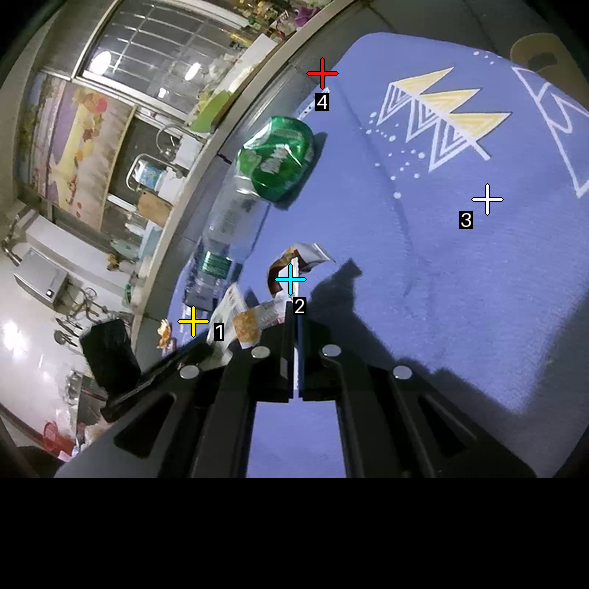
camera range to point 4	535 mm
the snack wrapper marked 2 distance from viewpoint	133 mm
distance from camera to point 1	409 mm
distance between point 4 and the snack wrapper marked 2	699 mm
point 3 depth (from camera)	79 mm
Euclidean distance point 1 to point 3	478 mm
